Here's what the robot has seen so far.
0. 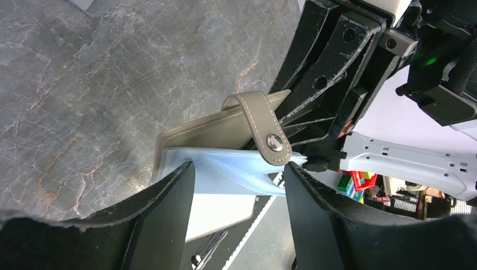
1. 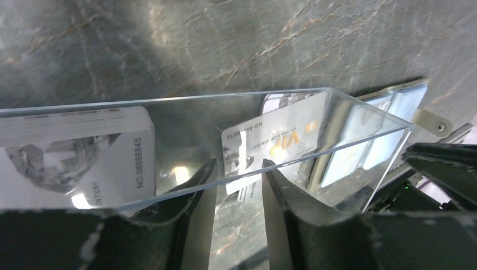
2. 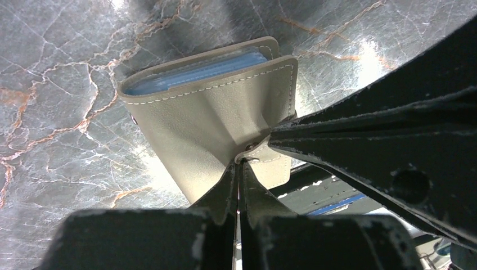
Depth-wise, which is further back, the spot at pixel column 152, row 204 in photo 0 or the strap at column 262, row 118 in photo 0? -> strap at column 262, row 118 in photo 0
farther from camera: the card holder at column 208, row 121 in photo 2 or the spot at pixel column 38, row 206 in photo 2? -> spot at pixel column 38, row 206 in photo 2
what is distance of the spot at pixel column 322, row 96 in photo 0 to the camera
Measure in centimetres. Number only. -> 19.4
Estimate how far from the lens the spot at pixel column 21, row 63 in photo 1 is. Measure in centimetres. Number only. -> 8.3
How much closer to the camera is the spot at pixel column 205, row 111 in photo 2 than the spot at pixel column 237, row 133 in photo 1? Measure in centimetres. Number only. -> 3.6
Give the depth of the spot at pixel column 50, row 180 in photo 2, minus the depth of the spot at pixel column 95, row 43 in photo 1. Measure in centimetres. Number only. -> 5.5
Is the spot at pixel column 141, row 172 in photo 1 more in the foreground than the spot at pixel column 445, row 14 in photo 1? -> yes
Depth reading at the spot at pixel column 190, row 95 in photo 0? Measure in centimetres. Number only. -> 37.4
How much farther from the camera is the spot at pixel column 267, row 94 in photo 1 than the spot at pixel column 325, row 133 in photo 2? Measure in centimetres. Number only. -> 6.7
